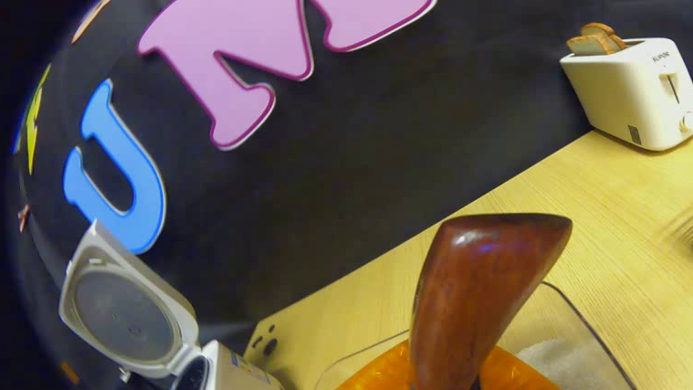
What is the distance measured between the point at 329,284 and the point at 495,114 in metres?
0.467

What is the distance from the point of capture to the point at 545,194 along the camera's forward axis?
34.0 centimetres

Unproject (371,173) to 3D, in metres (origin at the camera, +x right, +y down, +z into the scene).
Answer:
(0.036, -0.035, 0.431)

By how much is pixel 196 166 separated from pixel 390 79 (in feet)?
1.018

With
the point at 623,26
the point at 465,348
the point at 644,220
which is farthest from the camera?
the point at 623,26

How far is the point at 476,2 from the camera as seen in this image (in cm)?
28.6

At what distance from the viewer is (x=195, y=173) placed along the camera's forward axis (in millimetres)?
412

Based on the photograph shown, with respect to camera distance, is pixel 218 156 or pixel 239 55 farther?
pixel 218 156

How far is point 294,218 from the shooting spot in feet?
1.540

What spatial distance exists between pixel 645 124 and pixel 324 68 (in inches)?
16.21

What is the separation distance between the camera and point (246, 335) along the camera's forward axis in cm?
66.1

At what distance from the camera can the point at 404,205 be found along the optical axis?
0.465 m

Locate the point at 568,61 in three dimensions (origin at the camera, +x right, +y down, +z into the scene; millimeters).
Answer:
(309, -243, 303)

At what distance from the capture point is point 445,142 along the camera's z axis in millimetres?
403

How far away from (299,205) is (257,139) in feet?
0.439

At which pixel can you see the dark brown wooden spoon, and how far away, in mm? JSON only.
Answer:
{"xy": [470, 305], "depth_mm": 61}

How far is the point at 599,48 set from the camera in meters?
0.231
